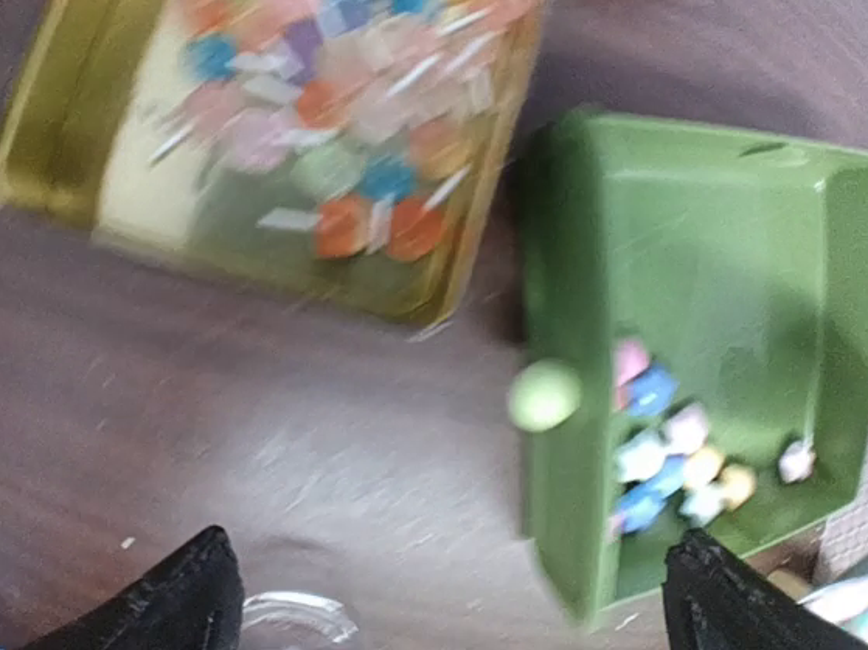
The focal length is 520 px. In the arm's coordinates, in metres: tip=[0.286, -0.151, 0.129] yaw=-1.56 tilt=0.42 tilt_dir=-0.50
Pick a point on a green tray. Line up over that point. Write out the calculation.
Green tray: at (730, 247)
Where the gripper would land: (389, 406)
Offset right in the picture ≈ 0.168 m
Offset up in the picture ≈ 0.069 m
Picture right, in the arm's axes = (cos(yaw), sin(yaw)) = (cos(-1.56), sin(-1.56)) = (0.011, -1.000)
Picture up, in the arm's axes = (-sin(yaw), cos(yaw)) = (1.000, 0.011)
Move = offset right * picture right + offset up * picture up = 0.168 * (0.011, -1.000) + 0.069 * (1.000, 0.011) = (0.071, -0.167) m
Goal = tip + move = (0.286, -0.151) + (0.071, -0.167) = (0.357, -0.318) m
Length of the move = sqrt(0.071^2 + (-0.167)^2) = 0.181 m
Lined up before moving (within 0.02 m)? 0.181 >= 0.02, so no
